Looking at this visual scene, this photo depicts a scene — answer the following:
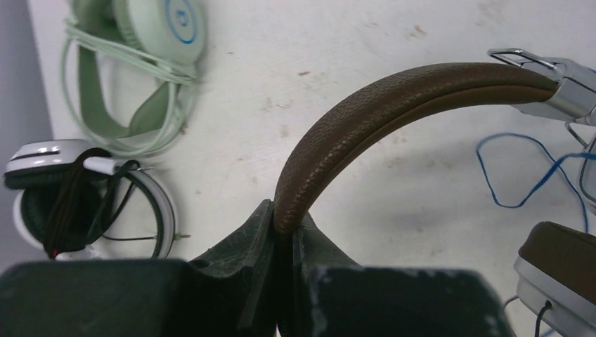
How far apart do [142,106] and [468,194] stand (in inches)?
14.35

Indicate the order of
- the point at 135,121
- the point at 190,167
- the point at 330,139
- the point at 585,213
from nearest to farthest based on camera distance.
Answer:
the point at 330,139 → the point at 585,213 → the point at 135,121 → the point at 190,167

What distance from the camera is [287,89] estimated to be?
34.9 centimetres

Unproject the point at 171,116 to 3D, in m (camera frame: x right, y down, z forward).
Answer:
(-0.144, -0.065, 0.349)

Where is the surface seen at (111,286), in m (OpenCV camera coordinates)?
(-0.020, 0.012, 0.033)

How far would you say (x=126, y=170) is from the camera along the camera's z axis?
34.4 centimetres

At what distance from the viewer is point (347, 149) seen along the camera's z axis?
0.308 ft

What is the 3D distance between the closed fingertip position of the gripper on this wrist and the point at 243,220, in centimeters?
22.8

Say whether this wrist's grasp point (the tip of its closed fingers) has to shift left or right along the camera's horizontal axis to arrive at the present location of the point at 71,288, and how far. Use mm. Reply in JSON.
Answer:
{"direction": "left", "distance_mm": 19}

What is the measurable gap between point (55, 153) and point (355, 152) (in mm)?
381

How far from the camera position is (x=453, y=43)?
0.300 meters

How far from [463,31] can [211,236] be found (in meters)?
0.357

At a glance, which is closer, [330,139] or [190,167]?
[330,139]

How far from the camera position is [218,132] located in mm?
375

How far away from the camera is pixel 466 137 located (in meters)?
0.297

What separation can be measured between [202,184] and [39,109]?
322 millimetres

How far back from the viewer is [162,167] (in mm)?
398

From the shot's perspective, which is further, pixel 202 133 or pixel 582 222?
pixel 202 133

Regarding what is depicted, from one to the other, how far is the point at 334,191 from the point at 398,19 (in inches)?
7.57

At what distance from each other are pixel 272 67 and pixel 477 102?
28.9 cm

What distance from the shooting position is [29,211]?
33.7 centimetres

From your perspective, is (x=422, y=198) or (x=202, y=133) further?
(x=202, y=133)

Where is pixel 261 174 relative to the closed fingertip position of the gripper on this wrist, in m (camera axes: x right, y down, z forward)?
(-0.036, -0.014, 0.209)

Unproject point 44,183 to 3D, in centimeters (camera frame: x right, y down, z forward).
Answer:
(-28.2, 1.3, 33.7)

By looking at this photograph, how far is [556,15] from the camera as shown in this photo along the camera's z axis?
0.903ft

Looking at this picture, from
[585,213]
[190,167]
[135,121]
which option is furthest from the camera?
[190,167]

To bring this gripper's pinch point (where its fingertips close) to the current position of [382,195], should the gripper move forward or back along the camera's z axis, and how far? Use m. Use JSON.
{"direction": "forward", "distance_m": 0.171}
